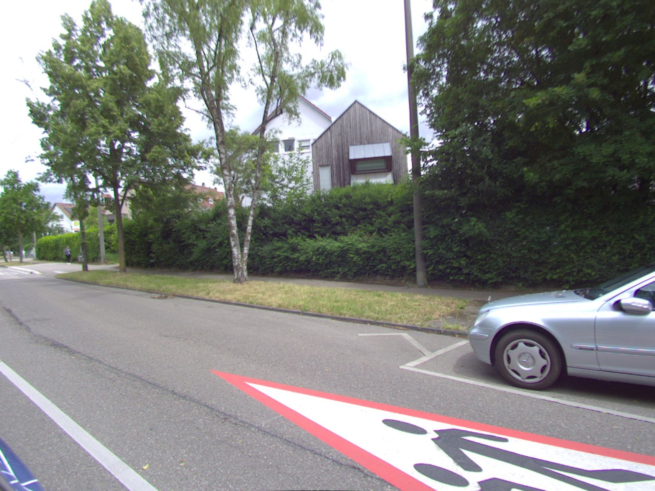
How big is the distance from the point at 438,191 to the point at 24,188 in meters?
49.4

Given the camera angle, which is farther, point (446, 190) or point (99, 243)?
point (99, 243)

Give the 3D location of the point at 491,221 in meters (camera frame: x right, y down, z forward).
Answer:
(4.37, -0.60, 10.96)

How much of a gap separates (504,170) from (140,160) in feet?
58.8

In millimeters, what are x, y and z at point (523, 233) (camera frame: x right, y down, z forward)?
(4937, -289, 10398)

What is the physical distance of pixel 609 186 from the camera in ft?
30.5

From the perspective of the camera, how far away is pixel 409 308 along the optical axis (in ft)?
28.2

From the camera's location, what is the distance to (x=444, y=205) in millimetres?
11739

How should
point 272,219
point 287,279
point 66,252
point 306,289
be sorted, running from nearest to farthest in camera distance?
1. point 306,289
2. point 287,279
3. point 272,219
4. point 66,252

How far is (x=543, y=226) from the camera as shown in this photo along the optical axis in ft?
33.8

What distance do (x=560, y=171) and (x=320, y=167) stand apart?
17000 mm

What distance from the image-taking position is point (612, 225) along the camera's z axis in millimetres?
9250

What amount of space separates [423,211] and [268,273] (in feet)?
26.0

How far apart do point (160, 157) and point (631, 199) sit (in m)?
16.8

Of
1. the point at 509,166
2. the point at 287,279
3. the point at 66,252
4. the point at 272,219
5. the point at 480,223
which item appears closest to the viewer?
the point at 509,166

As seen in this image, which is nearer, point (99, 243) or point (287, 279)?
point (287, 279)

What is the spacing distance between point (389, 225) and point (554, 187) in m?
5.34

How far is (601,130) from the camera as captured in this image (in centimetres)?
864

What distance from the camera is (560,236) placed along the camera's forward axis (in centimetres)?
1009

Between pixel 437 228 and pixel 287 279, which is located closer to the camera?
pixel 437 228

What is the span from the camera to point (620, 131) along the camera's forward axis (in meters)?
8.72

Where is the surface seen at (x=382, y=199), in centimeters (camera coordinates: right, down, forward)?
(193, -155, 1430)

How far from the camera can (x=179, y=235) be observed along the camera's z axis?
23359 mm
